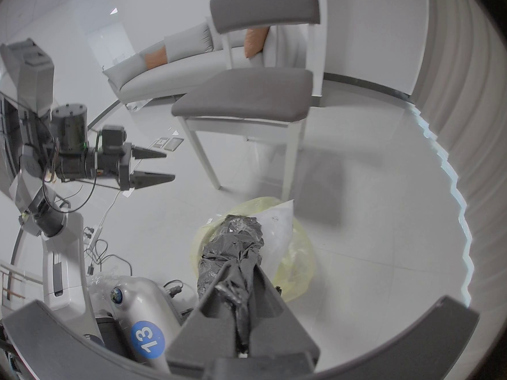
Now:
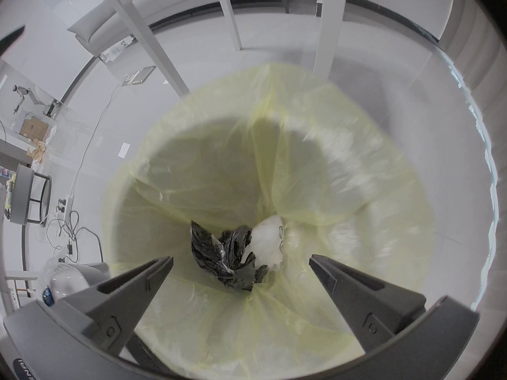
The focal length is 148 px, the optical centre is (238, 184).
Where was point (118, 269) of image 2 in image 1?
[201, 266]
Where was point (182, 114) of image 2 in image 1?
[231, 212]
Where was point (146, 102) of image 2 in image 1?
[178, 170]
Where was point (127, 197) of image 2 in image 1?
[207, 239]
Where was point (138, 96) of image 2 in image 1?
[171, 163]
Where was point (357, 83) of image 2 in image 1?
[322, 168]
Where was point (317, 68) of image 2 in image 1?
[285, 182]
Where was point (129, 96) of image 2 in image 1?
[162, 160]
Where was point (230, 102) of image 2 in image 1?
[247, 212]
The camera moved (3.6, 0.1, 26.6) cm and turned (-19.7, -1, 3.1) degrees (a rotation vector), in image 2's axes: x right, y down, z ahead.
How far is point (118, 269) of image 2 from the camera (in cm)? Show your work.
Match in image 1: (201, 266)
Lens distortion: too large to triangulate
Depth ≈ 10.1 cm
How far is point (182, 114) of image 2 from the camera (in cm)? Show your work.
Match in image 1: (231, 212)
Lens distortion: too large to triangulate
Depth ≈ 11.3 cm
